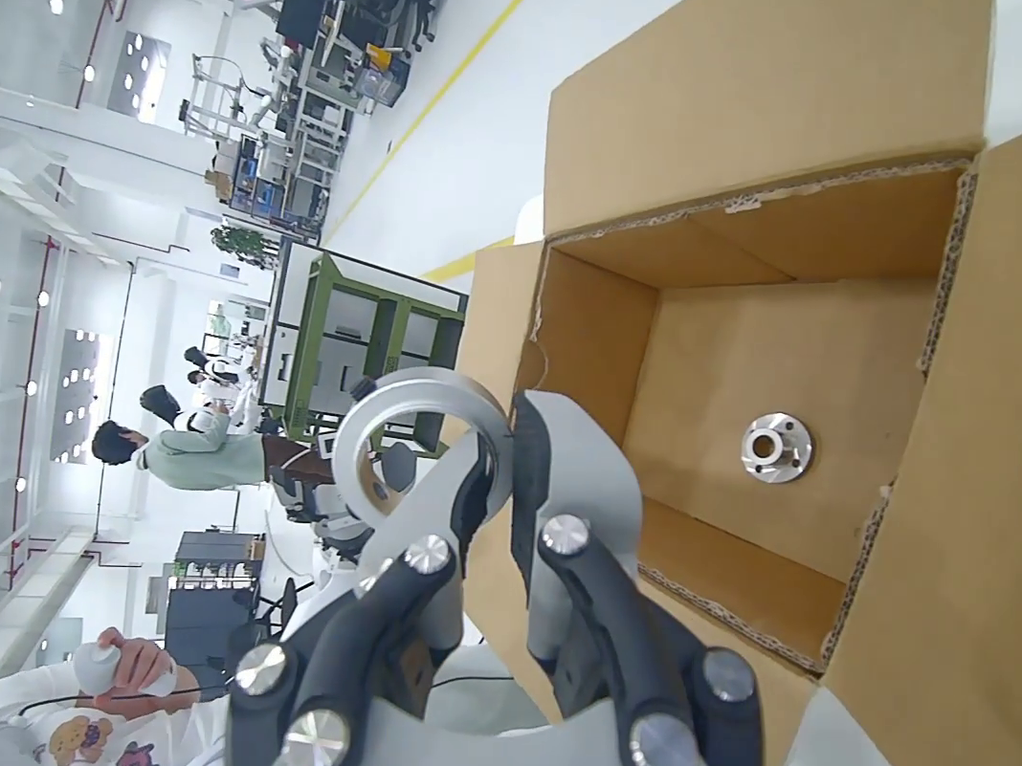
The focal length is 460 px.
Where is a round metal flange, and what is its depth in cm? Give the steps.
Location: (777, 445)
Opposite edges: (741, 448), (813, 448)
Apparent size = 813 - 741 = 72 px
True size ≈ 5.3 cm
Distance from the camera = focal length × true size / apparent size = 460 × 5.3 / 72 = 33.9 cm
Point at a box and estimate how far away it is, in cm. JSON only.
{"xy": [819, 245], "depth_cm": 28.2}
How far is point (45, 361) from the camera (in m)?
5.493
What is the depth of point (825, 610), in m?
0.264
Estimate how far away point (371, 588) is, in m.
0.081
